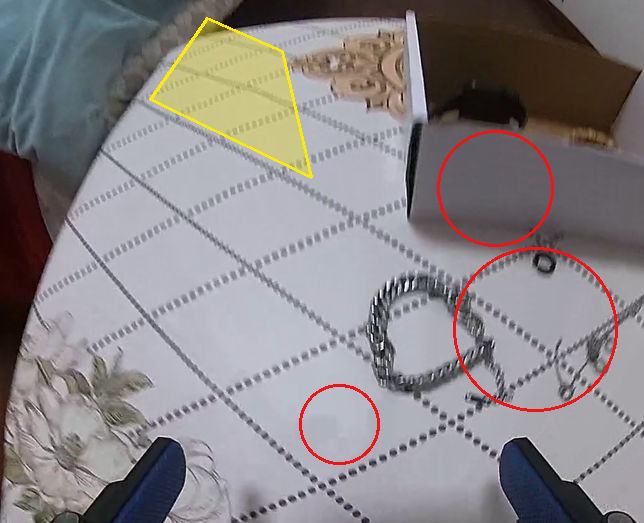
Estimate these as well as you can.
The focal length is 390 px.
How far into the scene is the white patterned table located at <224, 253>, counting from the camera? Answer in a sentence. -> In this image, the depth of the white patterned table located at <224, 253> is roughly 21.4 centimetres.
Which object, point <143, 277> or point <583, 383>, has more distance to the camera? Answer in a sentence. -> Between point <143, 277> and point <583, 383>, the one lying at greater depth is point <143, 277>.
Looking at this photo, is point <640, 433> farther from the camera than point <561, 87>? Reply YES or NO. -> NO
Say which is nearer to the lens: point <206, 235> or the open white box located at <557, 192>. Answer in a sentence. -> Depth-wise, of point <206, 235> and the open white box located at <557, 192>, the nearer is the open white box located at <557, 192>.
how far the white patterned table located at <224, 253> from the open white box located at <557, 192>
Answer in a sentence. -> Measured point to point, the white patterned table located at <224, 253> and the open white box located at <557, 192> are 18.3 centimetres apart.
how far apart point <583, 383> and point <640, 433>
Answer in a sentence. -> The Euclidean distance from point <583, 383> to point <640, 433> measures 4.8 centimetres.
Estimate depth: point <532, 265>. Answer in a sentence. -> The camera is separated from point <532, 265> by 19.0 centimetres.
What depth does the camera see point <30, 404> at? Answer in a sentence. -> The scene depth at point <30, 404> is 17.9 centimetres.
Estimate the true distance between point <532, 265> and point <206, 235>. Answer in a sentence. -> As the crow flies, point <532, 265> to point <206, 235> is 18.8 centimetres.
